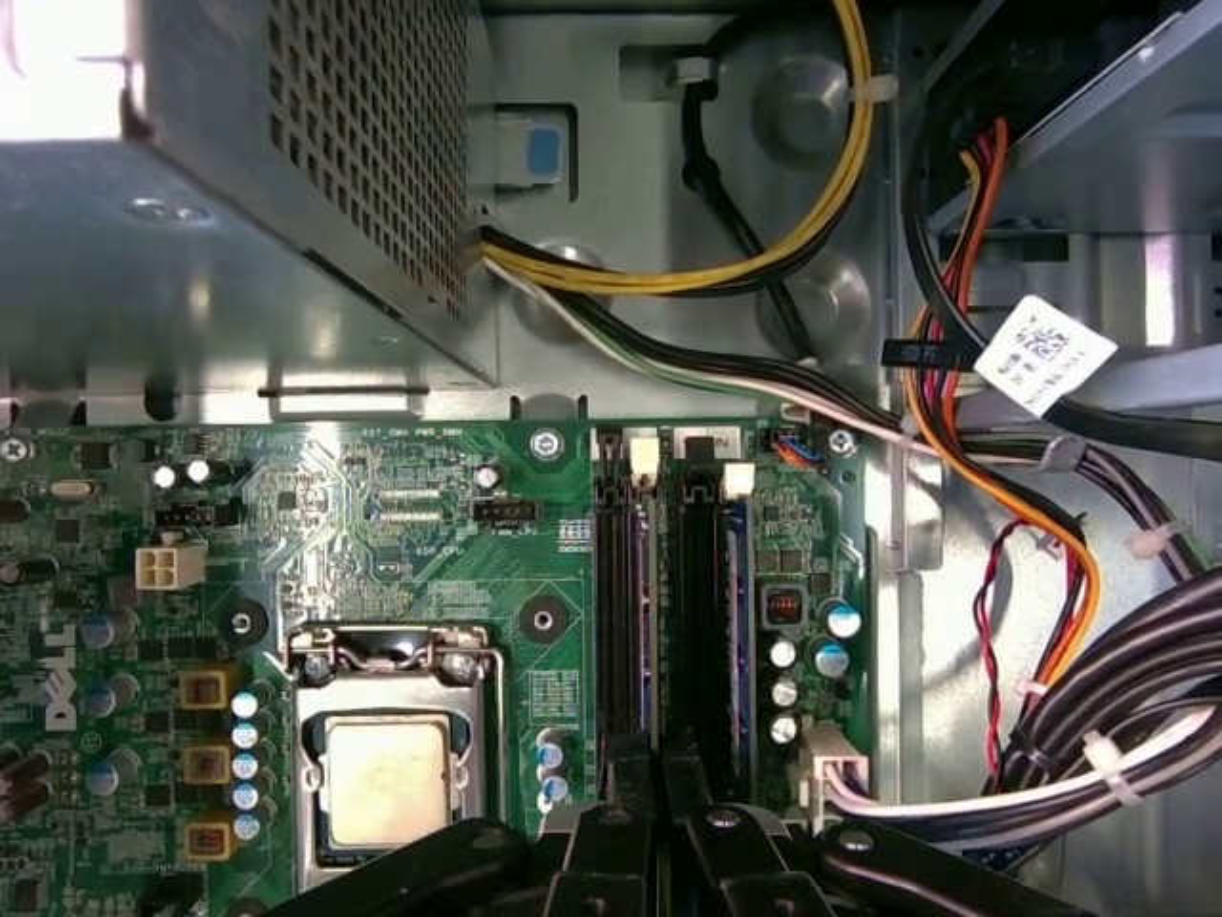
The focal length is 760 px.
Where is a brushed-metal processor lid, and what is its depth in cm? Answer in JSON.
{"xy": [388, 782], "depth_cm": 18.1}
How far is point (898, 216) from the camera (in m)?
0.190
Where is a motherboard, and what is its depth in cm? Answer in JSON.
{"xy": [442, 554], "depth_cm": 18.7}
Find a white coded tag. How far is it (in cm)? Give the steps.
Position in the image: (1043, 358)
Edge pixels: (1000, 326), (1082, 385)
Span in the image = √((1082 - 1000)² + (385 - 326)²) = 101 px
True span ≈ 1.4 cm
Depth = focal length · true span / span in the image = 760 · 1.4 / 101 = 10.5 cm
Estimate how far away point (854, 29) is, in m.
0.140
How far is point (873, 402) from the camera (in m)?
0.190
